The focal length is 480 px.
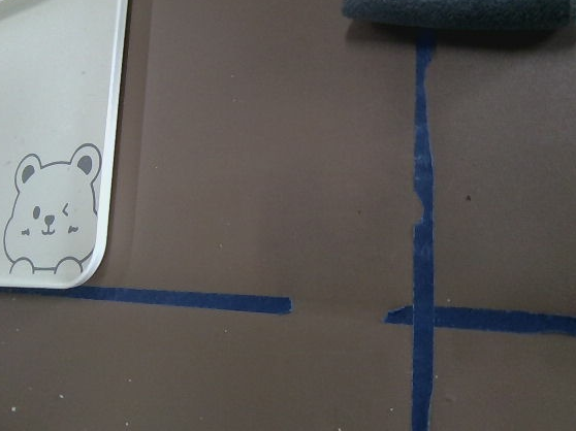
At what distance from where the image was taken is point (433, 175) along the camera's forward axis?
0.801ft

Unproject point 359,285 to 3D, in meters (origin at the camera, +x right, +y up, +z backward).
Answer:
(0.038, -0.037, -0.253)

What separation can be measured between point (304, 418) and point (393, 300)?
0.263ft

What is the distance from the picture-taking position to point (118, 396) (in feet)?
1.039

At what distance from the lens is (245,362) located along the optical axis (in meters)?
0.277

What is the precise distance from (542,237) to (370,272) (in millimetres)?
81

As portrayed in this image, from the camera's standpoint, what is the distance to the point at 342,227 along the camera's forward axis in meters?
0.263

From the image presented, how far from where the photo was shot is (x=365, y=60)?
0.893ft

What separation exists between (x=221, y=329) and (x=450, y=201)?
0.151 meters

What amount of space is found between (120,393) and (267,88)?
0.224 m

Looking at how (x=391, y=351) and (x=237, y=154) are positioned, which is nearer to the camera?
(x=391, y=351)

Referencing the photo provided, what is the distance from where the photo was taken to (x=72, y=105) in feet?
1.264

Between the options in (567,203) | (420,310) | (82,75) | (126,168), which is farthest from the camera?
(82,75)

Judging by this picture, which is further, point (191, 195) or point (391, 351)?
point (191, 195)

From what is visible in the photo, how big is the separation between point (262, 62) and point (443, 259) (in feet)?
0.546

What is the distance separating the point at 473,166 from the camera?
0.236 metres

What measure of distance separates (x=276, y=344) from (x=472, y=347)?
0.340ft

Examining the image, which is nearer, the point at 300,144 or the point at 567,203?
the point at 567,203

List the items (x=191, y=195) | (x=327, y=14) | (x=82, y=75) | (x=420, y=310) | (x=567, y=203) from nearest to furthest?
(x=567, y=203)
(x=420, y=310)
(x=327, y=14)
(x=191, y=195)
(x=82, y=75)

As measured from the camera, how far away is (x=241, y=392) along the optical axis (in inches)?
10.82

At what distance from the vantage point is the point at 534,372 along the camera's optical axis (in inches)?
8.30

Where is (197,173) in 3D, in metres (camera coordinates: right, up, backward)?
(-0.060, 0.028, -0.316)

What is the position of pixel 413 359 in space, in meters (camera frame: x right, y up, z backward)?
(0.061, -0.070, -0.234)
